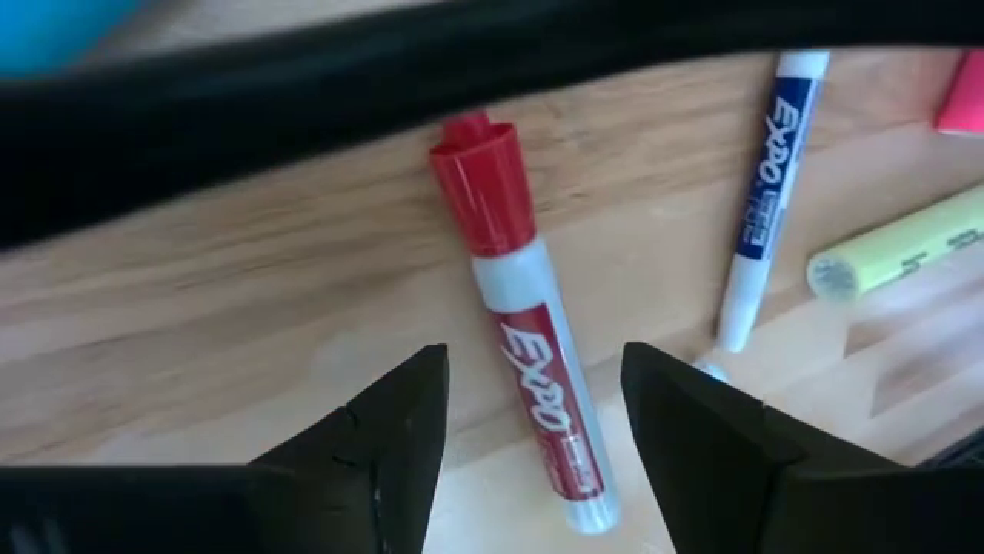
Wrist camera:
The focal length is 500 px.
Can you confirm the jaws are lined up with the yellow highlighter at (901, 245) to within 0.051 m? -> no
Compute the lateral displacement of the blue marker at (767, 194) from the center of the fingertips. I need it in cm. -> About 6.5 cm right, I think.
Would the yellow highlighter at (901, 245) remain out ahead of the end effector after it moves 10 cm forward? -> no
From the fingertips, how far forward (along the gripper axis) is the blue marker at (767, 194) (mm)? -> 41 mm along the approach axis.
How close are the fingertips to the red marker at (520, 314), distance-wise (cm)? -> Roughly 1.3 cm.
